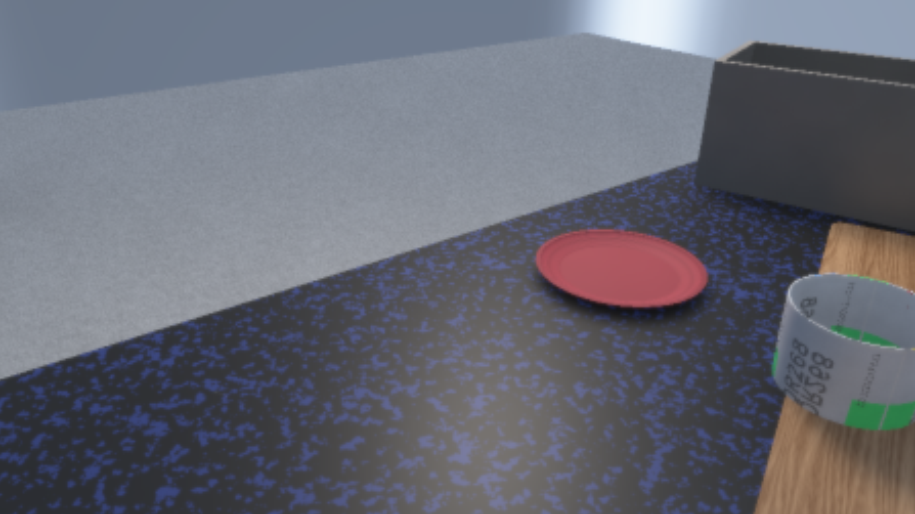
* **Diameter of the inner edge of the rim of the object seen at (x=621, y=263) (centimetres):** 13 cm
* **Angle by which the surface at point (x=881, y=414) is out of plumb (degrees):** 3°
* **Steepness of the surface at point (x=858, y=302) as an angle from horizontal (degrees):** 89°
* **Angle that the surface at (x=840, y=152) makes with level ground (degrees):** 90°
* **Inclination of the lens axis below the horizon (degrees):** 27°
